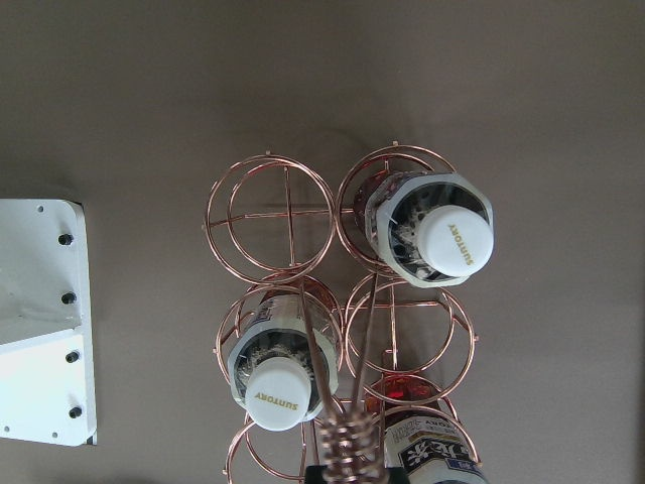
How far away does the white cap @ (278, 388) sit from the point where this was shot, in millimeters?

It's 222 mm away.

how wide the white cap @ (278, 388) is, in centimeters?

3.1 cm

